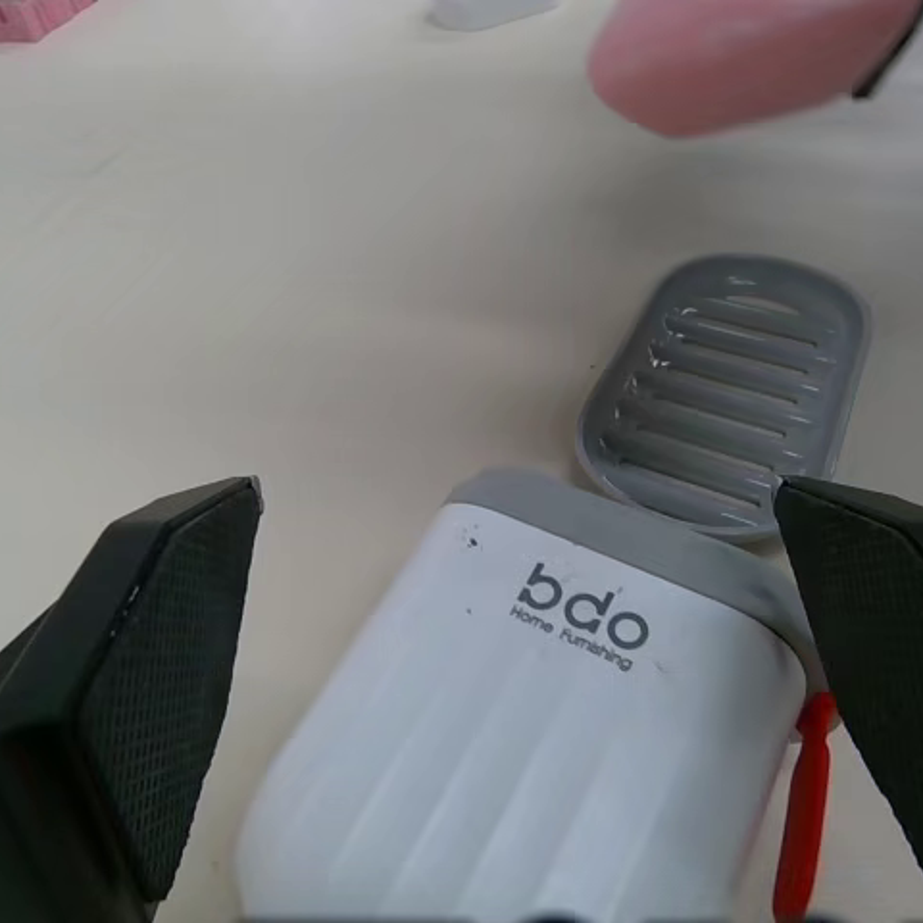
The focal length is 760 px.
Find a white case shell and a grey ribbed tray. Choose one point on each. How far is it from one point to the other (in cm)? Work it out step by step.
White case shell: at (527, 710), depth ≈ 10.3 cm
Grey ribbed tray: at (725, 397), depth ≈ 18.3 cm
Difference in the image plane ≈ 7.5 cm
Depth difference = 18.3 - 10.3 = 8.0 cm
Straight-line distance = sqrt(difference in the image plane^2 + depth difference^2) = sqrt(7.5^2 + 8.0^2) = 11.0 cm
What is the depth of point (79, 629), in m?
0.06
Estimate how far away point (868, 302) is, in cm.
19.6
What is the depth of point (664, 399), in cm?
18.5
